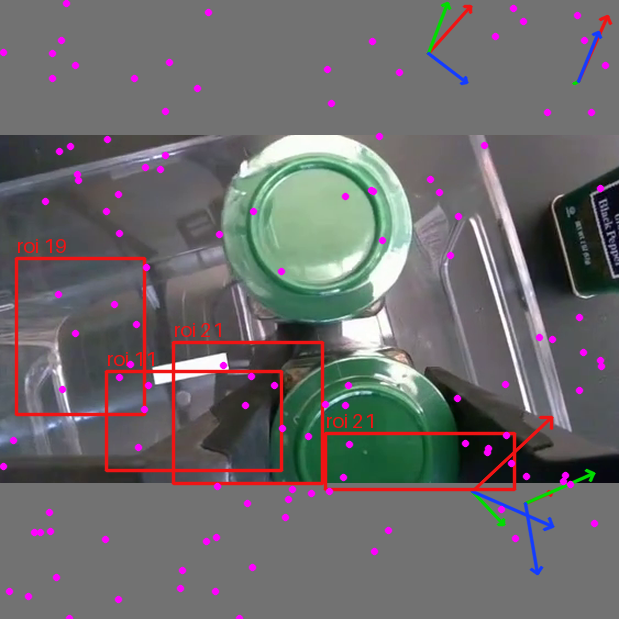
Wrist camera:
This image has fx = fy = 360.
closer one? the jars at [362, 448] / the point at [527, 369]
The jars at [362, 448].
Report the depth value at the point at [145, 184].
21.3 centimetres.
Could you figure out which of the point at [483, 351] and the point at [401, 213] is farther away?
The point at [483, 351].
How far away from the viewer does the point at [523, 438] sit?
6.0 centimetres.
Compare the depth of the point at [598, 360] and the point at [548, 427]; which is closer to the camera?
The point at [548, 427].
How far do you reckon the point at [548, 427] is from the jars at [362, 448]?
3.8 centimetres.
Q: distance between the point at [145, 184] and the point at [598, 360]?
29.3 centimetres.
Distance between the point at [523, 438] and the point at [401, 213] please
6.3 centimetres.
